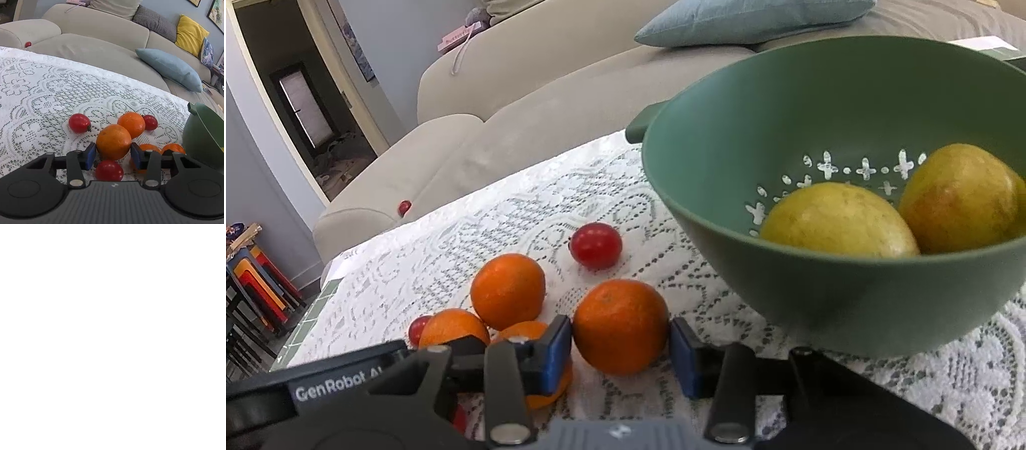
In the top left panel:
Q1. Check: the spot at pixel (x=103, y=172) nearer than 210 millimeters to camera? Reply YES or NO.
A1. YES.

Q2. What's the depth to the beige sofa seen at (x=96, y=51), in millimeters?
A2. 544 millimeters.

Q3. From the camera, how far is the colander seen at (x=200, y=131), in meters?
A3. 0.180 meters.

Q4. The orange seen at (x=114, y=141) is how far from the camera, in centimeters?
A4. 13.4 centimeters.

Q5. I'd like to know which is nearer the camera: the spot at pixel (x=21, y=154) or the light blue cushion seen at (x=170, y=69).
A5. The spot at pixel (x=21, y=154).

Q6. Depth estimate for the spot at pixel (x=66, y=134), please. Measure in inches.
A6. 6.9 inches.

